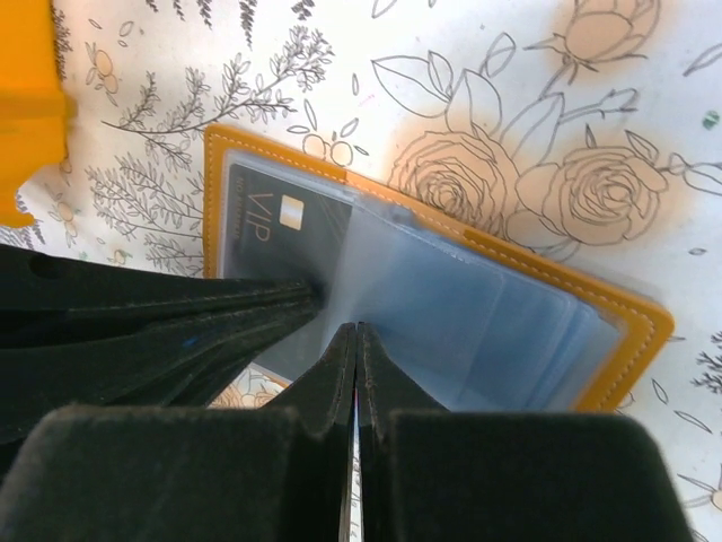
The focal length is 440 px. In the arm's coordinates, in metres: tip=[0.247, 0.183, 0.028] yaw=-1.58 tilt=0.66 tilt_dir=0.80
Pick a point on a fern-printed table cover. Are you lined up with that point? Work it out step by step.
Fern-printed table cover: at (555, 123)
Where the gripper would land if it went straight down: (370, 321)
Offset right in the image ≈ 0.048 m
Offset up in the image ≈ 0.069 m
Image right, in the arm's axes = (cos(yaw), sin(yaw)) = (cos(-1.58), sin(-1.58)) = (-0.009, -1.000)
Image up, in the arm's axes = (-sin(yaw), cos(yaw)) = (1.000, -0.009)
Move = offset right · image right + offset up · image up = 0.048 · (-0.009, -1.000) + 0.069 · (1.000, -0.009) = (0.069, -0.049) m
Goal = tip + move = (0.247, 0.183) + (0.069, -0.049) = (0.316, 0.134) m
Distance to move = √(0.069² + (-0.049)²) = 0.085 m
Lined up (within 0.02 m)? 0.085 ≥ 0.02, so no
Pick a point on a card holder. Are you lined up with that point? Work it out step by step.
Card holder: at (494, 326)
Where the gripper would land if it went straight down: (370, 321)
Offset right in the image ≈ 0.042 m
Offset up in the image ≈ 0.010 m
Image right, in the arm's axes = (cos(yaw), sin(yaw)) = (cos(-1.58), sin(-1.58)) = (-0.009, -1.000)
Image up, in the arm's axes = (-sin(yaw), cos(yaw)) = (1.000, -0.009)
Move = offset right · image right + offset up · image up = 0.042 · (-0.009, -1.000) + 0.010 · (1.000, -0.009) = (0.010, -0.042) m
Goal = tip + move = (0.247, 0.183) + (0.010, -0.042) = (0.257, 0.141) m
Distance to move = √(0.010² + (-0.042)²) = 0.043 m
Lined up (within 0.02 m)? 0.043 ≥ 0.02, so no
